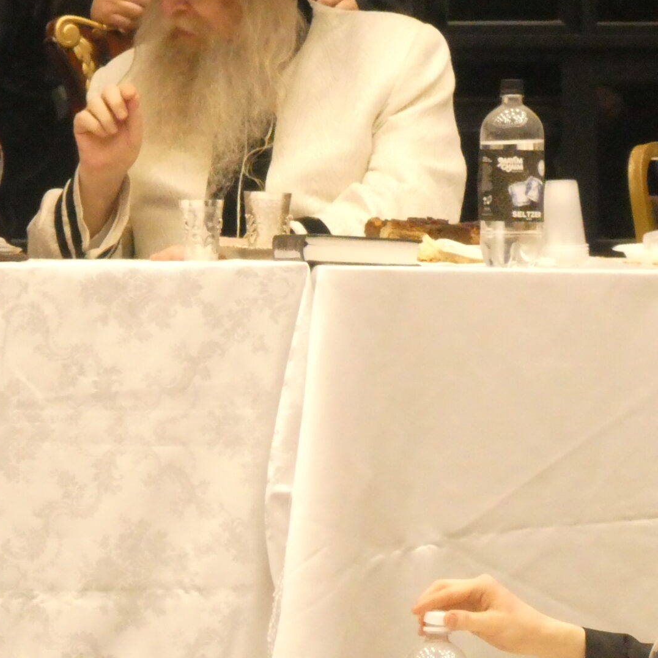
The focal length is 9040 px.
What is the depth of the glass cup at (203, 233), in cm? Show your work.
Opposite edges: (200, 199), (200, 260)
Real size ≈ 8.3 cm
Apparent size = 260 - 199 = 61 px
Depth = focal length × real size / apparent size = 9040 × 8.3 / 61 = 1230.0 cm
